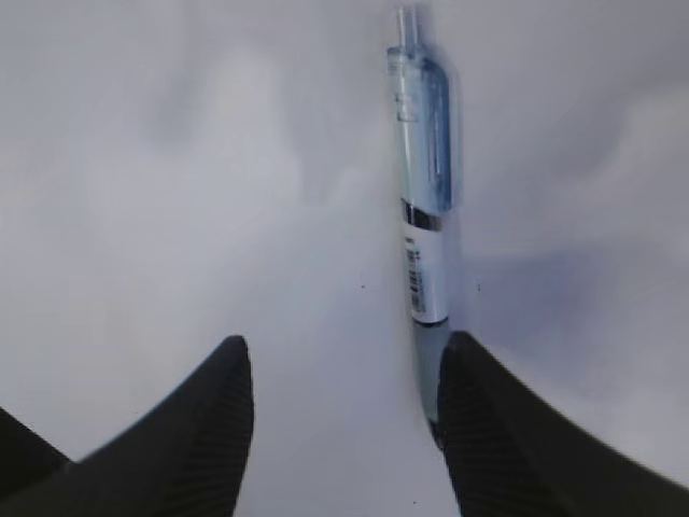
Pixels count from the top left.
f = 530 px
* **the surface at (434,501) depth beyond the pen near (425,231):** 5.4 centimeters
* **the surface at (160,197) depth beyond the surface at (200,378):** 8.1 centimeters
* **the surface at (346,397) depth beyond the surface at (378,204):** 3.2 centimeters
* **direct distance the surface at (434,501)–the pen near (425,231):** 11.9 centimeters
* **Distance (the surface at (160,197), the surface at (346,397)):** 9.7 centimeters
